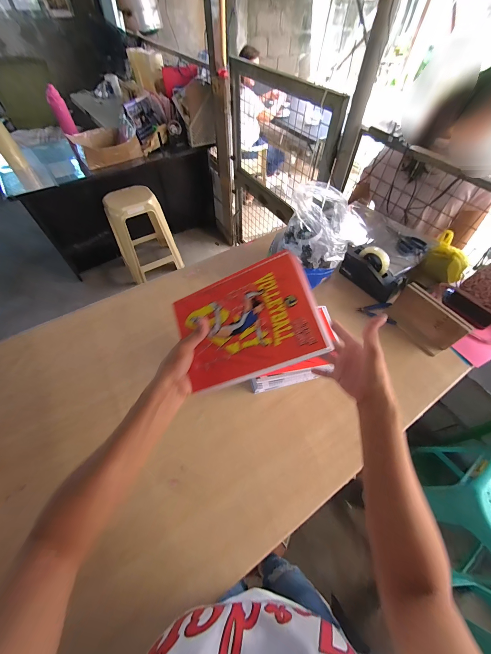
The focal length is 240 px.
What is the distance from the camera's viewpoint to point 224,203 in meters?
2.42

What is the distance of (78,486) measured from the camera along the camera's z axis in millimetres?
292

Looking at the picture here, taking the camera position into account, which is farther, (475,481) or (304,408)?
(475,481)

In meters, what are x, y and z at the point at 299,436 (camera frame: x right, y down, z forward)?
(0.130, 0.265, 0.587)

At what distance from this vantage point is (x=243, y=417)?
637mm

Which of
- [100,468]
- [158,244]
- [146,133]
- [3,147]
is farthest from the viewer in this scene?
[158,244]

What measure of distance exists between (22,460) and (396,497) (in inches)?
29.99

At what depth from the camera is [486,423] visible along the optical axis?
3.476 feet

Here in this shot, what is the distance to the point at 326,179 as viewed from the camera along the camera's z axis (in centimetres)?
125.1

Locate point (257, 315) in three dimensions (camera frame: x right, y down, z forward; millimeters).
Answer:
(17, -16, 330)

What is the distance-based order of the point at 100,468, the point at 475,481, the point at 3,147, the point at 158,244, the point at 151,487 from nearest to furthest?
the point at 100,468 < the point at 151,487 < the point at 475,481 < the point at 3,147 < the point at 158,244

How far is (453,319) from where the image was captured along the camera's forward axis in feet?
2.23

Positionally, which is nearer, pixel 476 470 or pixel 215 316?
pixel 215 316

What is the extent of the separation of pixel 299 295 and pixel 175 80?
260.3 centimetres

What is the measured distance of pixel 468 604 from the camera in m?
1.09

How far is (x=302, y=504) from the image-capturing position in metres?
0.52

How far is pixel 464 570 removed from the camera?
3.601 ft

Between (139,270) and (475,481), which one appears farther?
(139,270)

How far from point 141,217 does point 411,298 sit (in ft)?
7.65

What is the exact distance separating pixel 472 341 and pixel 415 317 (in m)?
0.23

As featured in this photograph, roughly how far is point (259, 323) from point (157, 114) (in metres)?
2.74

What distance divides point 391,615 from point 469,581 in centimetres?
144.2

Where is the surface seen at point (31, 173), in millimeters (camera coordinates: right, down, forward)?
(-1704, -1226, 1937)
